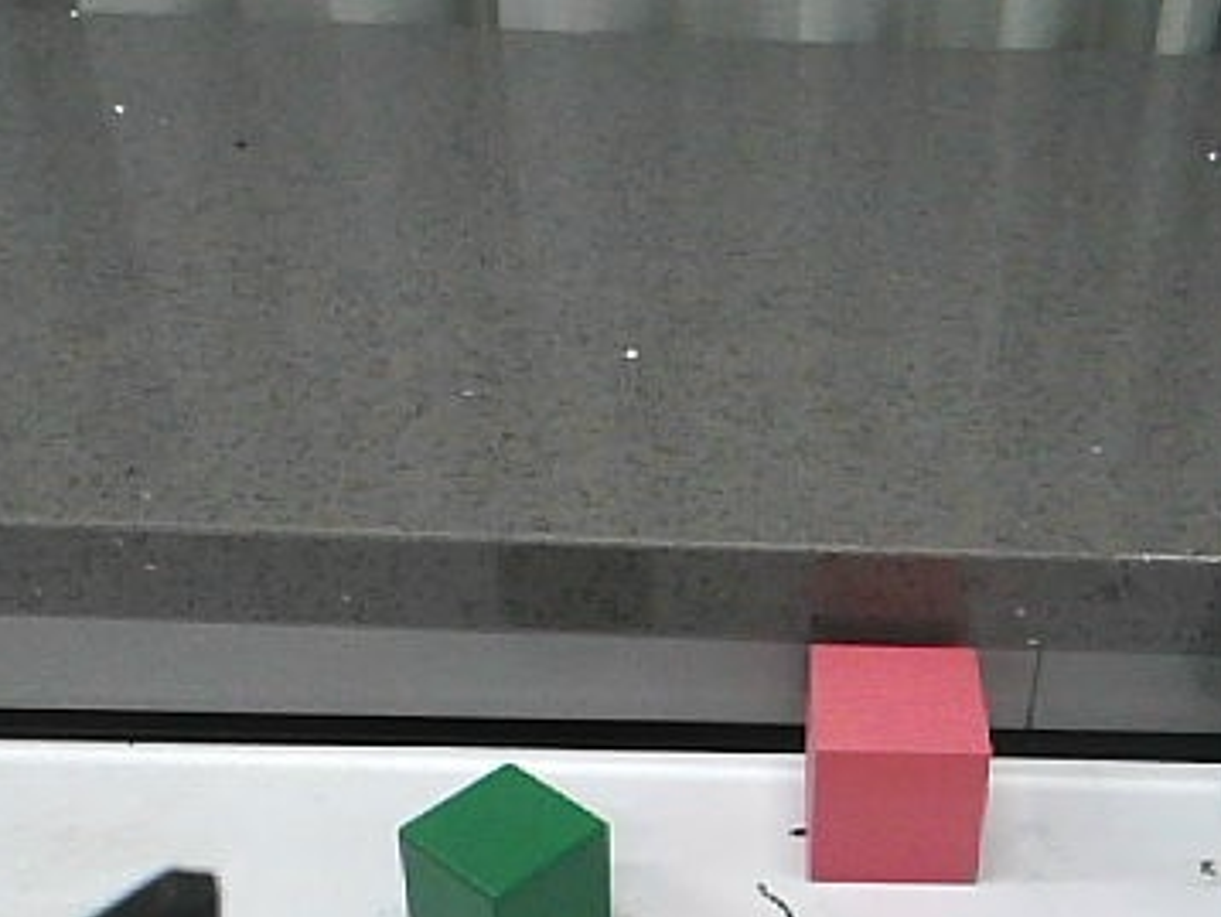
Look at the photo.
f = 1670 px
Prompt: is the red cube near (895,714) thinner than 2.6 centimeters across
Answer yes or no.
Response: no

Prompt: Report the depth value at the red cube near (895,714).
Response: 0.565 meters

